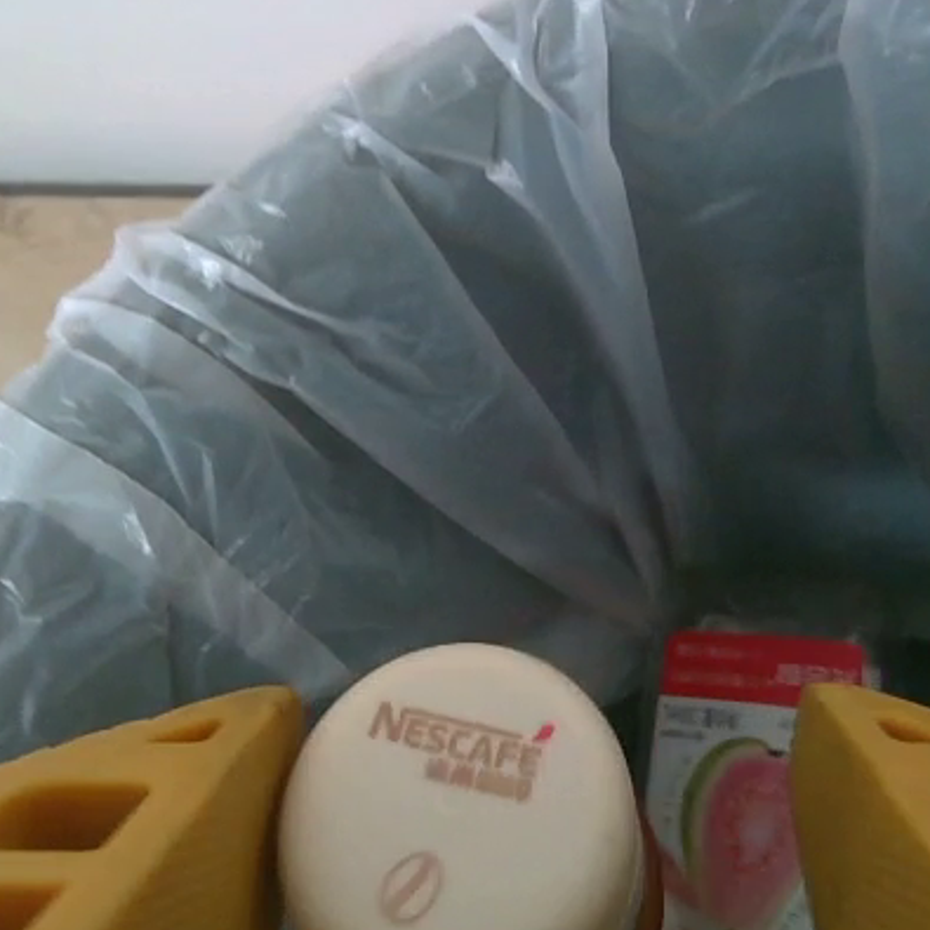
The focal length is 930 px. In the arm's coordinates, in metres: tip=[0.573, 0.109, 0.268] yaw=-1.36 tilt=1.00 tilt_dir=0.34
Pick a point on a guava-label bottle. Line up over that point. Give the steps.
Guava-label bottle: at (740, 801)
Where the gripper would land: (552, 729)
Offset right in the picture ≈ 0.015 m
Offset up in the picture ≈ 0.009 m, ignoring height (the point only appears below the landing spot because of the viewpoint)
Picture right, in the arm's axes = (cos(yaw), sin(yaw)) = (cos(-1.36), sin(-1.36)) = (0.209, -0.978)
Picture up, in the arm's axes = (-sin(yaw), cos(yaw)) = (0.978, 0.209)
Move = offset right × picture right + offset up × picture up = 0.015 × (0.209, -0.978) + 0.009 × (0.978, 0.209) = (0.012, -0.013) m
Target = tip + move = (0.573, 0.109) + (0.012, -0.013) = (0.585, 0.096) m
Length of the move = √(0.012² + (-0.013)²) = 0.018 m
Lined up to begin with (within 0.02 m)? 0.018 < 0.02, so yes
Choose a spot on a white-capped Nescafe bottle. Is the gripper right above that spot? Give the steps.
White-capped Nescafe bottle: at (460, 813)
Where the gripper would land: (552, 729)
Offset right in the picture ≈ -0.004 m
Offset up in the picture ≈ -0.009 m
Picture right, in the arm's axes = (cos(yaw), sin(yaw)) = (cos(-1.36), sin(-1.36)) = (0.209, -0.978)
Picture up, in the arm's axes = (-sin(yaw), cos(yaw)) = (0.978, 0.209)
Move = offset right × picture right + offset up × picture up = -0.004 × (0.209, -0.978) + (-0.009) × (0.978, 0.209) = (-0.010, 0.002) m
Target = tip + move = (0.573, 0.109) + (-0.010, 0.002) = (0.563, 0.111) m
Length of the move = √((-0.010)² + 0.002²) = 0.010 m
Lined up (within 0.02 m)? 0.010 < 0.02, so yes
